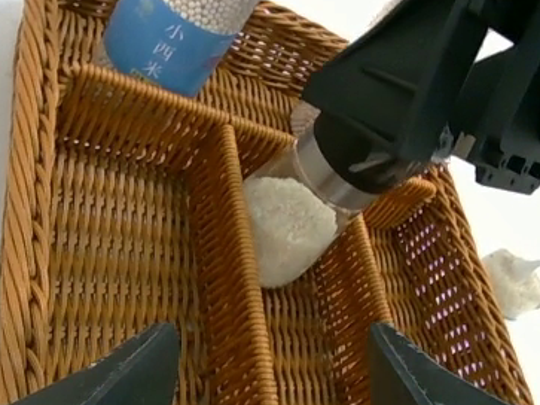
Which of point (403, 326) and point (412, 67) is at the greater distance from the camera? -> point (403, 326)
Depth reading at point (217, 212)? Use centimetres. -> approx. 30.7 centimeters
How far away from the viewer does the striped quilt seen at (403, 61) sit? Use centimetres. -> striped quilt not visible
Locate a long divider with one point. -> (243, 353)
